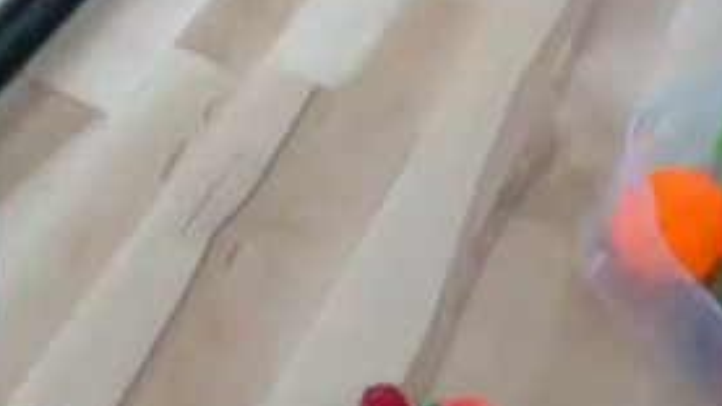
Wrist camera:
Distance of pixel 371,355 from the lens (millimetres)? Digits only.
350
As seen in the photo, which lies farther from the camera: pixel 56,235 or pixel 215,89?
pixel 215,89
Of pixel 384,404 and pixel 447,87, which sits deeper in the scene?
pixel 447,87
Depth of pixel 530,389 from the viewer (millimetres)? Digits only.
351
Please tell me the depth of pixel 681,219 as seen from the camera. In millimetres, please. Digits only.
364
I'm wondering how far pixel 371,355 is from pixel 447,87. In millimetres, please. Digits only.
154
